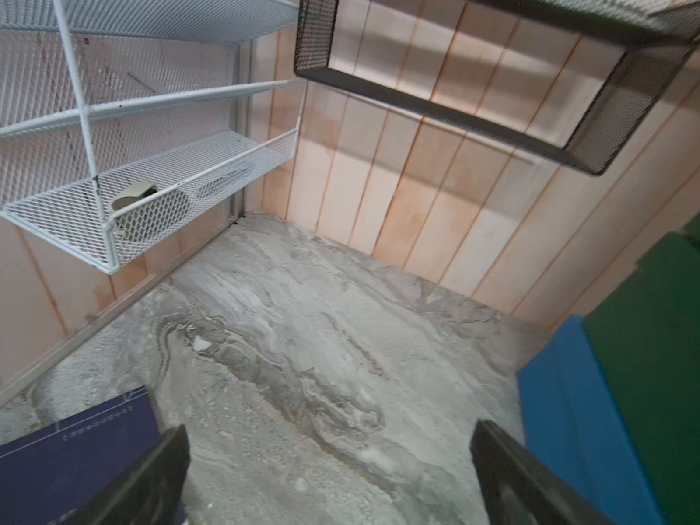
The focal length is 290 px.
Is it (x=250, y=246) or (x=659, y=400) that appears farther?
(x=250, y=246)

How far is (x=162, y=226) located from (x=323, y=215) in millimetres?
338

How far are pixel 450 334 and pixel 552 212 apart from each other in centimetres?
23.3

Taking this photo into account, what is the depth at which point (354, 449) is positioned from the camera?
0.297 meters

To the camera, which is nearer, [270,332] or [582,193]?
[270,332]

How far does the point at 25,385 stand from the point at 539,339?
0.670 m

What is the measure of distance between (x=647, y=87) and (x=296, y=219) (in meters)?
0.481

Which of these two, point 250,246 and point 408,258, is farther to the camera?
point 408,258

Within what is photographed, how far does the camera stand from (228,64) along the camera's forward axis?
414 mm

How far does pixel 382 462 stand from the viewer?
0.970 ft

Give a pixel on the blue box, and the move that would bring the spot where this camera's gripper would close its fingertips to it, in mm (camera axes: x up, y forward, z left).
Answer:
(578, 432), offset (-99, 197, -222)

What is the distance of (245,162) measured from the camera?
0.334 meters

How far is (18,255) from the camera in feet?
0.850

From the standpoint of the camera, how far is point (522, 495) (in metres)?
0.076

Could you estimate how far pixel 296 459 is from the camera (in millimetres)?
276

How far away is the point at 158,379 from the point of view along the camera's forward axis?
0.957 ft

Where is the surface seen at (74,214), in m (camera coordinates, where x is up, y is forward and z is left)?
(0.040, 0.246, 0.245)

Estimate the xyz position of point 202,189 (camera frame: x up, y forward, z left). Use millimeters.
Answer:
(66, 279, 144)
